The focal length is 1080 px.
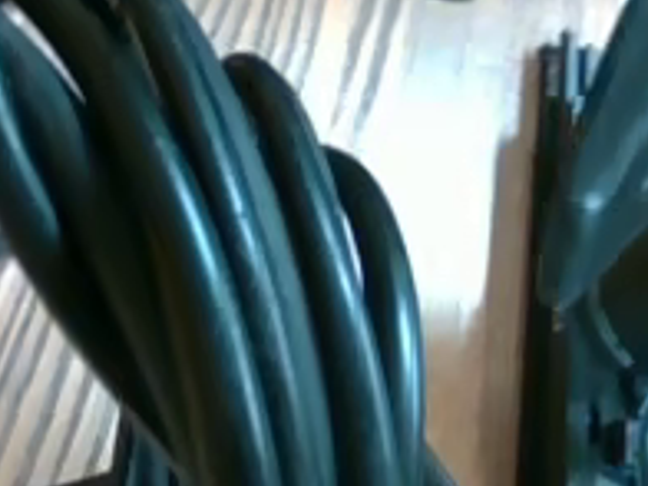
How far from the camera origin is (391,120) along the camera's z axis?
1.401 ft

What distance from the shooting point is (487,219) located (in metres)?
0.44

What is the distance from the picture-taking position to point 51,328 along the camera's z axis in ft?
1.01

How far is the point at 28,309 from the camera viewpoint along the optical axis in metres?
0.30

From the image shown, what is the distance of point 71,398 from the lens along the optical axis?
30.4 centimetres

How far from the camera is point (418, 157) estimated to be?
1.408 feet

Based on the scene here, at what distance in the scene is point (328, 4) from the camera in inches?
16.89

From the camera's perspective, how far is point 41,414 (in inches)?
11.67
